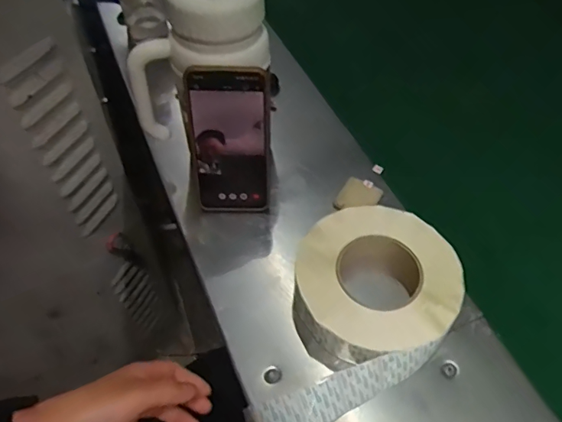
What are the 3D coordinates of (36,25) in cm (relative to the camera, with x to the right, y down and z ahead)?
(-24.0, -18.2, 49.0)

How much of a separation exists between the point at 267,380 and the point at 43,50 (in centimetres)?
40.7

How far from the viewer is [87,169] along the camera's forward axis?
2.192ft

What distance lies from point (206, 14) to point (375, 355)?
0.316 meters

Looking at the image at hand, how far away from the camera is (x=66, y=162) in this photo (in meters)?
0.623

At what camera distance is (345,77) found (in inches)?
47.21

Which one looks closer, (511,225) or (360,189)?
(360,189)

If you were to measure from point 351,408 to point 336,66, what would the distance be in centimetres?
98.7

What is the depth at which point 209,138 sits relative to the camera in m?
0.475

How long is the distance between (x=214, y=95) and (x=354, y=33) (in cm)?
90.6

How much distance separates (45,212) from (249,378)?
15.60 inches

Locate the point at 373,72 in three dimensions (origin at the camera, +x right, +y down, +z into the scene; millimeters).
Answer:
(237, -351, 1213)

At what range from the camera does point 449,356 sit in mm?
430

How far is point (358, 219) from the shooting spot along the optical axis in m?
0.475

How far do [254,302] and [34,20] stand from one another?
350 millimetres

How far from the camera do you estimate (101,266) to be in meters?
0.788

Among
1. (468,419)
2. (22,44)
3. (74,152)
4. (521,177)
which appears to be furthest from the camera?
(521,177)

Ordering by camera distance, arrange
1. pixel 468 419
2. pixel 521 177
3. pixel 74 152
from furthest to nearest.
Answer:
pixel 521 177 > pixel 74 152 > pixel 468 419

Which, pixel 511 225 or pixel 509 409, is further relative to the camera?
pixel 511 225

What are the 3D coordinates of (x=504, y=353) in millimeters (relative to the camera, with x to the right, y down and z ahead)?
(211, 135, 436)

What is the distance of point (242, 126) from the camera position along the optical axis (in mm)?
464

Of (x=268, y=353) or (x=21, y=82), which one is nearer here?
(x=268, y=353)

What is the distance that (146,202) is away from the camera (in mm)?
849
